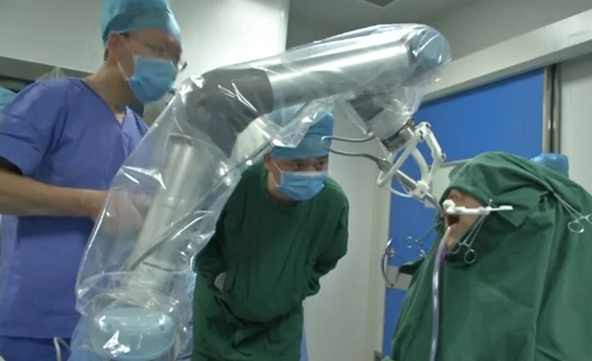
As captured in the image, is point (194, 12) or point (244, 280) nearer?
point (244, 280)

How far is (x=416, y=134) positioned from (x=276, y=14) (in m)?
1.80

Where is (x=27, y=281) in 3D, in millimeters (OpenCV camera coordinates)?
(-461, 174, 860)

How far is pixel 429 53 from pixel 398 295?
2.29 metres

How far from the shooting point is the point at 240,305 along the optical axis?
1206 millimetres

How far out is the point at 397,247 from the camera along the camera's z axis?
2.85 metres

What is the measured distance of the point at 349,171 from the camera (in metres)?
2.98

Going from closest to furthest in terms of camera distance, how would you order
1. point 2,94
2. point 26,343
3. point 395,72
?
point 395,72 → point 26,343 → point 2,94

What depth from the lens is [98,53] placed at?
1.99 metres

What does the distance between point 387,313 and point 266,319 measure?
1.82m

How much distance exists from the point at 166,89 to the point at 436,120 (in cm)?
199

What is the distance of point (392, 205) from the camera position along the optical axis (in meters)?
2.95

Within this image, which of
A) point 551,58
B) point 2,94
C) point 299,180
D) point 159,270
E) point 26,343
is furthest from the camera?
point 551,58

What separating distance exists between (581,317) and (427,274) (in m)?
0.26

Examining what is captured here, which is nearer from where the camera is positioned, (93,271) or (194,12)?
(93,271)

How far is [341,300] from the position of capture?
294cm

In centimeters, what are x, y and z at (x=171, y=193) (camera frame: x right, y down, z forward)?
(-15, 2, 59)

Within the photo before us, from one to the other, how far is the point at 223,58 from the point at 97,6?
0.54 m

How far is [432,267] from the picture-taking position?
959 millimetres

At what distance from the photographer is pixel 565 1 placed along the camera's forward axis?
2.14 metres

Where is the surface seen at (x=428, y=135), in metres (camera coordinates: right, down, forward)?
(0.20, -0.07, 0.75)

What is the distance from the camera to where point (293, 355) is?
130cm

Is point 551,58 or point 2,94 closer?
point 2,94
